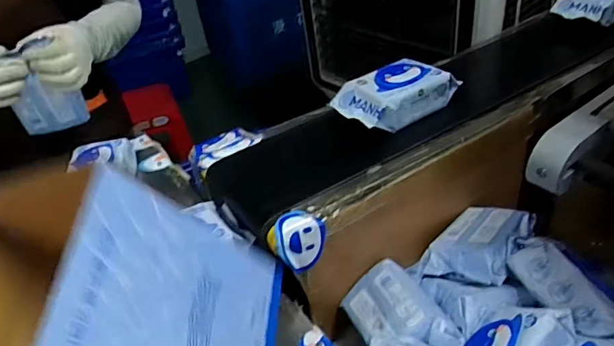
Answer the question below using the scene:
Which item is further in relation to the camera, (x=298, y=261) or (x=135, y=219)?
(x=298, y=261)

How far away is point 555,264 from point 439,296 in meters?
0.18

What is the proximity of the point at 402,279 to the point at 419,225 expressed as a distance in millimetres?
401

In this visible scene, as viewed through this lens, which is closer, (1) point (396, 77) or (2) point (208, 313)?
(2) point (208, 313)

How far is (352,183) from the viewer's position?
0.72m

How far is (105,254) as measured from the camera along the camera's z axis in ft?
0.86

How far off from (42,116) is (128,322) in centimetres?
75.5

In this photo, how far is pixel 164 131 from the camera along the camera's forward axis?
2.07 meters

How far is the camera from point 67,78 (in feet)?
2.71

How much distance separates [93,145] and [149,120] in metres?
1.09

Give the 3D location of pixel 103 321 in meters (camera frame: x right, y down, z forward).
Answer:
(-0.112, 0.082, 0.254)

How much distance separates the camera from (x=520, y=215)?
0.88m

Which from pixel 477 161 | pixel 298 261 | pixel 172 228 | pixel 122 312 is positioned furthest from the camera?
pixel 477 161

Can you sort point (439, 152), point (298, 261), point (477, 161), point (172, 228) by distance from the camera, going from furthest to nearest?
point (477, 161) → point (439, 152) → point (298, 261) → point (172, 228)

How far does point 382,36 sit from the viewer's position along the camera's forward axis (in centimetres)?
164.5

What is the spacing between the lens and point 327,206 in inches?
27.09

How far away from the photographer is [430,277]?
80.2 cm

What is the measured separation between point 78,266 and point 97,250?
0.56 inches

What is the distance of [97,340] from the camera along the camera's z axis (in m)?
0.25

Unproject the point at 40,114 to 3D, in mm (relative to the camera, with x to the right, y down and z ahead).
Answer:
(-506, -110, 875)

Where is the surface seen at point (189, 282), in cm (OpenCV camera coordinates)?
(-8.0, 7.5, 31.5)

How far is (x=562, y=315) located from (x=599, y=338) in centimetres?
9.8

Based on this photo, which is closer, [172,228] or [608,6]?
[172,228]
